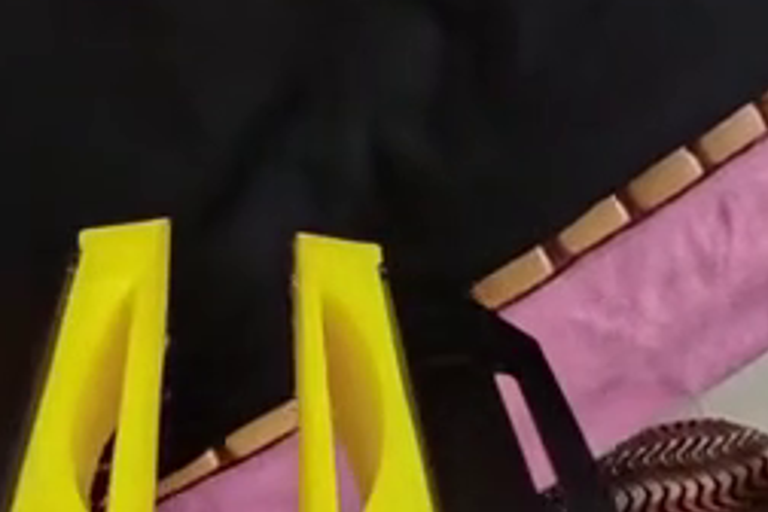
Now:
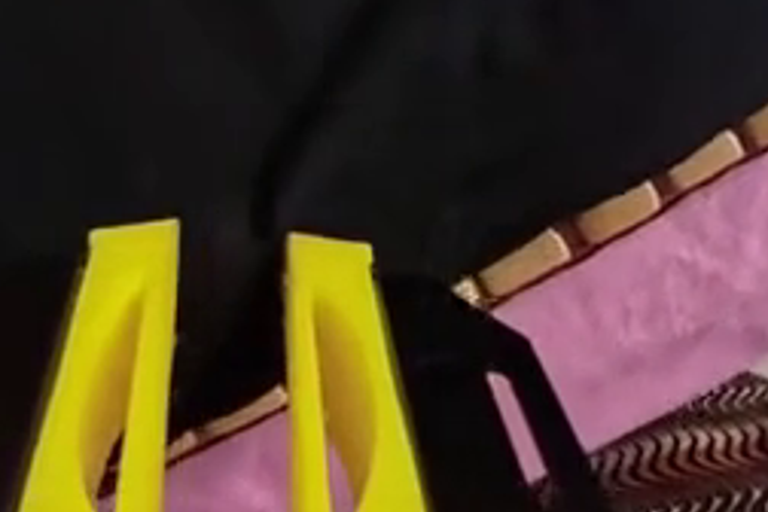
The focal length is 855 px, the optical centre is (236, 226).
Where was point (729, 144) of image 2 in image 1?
[614, 210]
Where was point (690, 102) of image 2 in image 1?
[572, 176]
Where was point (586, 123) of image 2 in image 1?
[475, 201]
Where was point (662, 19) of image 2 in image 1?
[542, 102]
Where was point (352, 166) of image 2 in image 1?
[262, 252]
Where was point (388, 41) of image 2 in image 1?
[290, 139]
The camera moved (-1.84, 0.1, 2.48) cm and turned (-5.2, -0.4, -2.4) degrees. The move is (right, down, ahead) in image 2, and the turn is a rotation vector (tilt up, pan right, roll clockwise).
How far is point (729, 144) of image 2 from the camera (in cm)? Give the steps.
Match in image 1: (614, 210)
Lens distortion: too large to triangulate
Depth by eye ~ 19.7 cm
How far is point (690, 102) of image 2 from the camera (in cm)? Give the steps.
Match in image 1: (572, 176)
Lens distortion: too large to triangulate
Depth by eye ~ 19.2 cm
